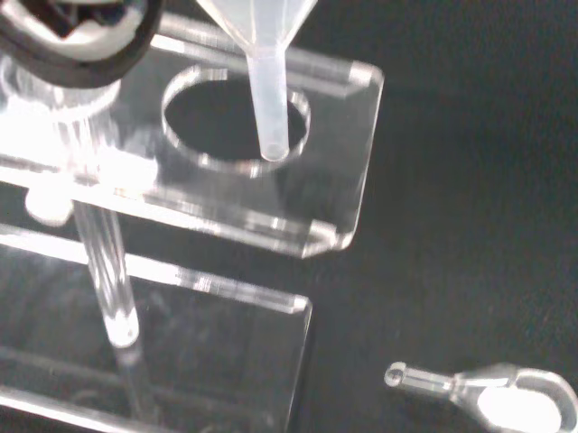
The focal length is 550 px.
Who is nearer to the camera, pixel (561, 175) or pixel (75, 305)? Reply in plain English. Comparing pixel (561, 175) and pixel (75, 305), the smaller distance from the camera belongs to pixel (75, 305).
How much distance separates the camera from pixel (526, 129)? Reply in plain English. Pixel (526, 129) appears at a camera distance of 48.7 centimetres.
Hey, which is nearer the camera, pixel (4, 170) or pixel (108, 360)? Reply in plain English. When pixel (4, 170) and pixel (108, 360) are compared by distance to the camera, the closer is pixel (4, 170).
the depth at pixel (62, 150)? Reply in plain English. The z-distance from the camera to pixel (62, 150) is 16.9 centimetres.
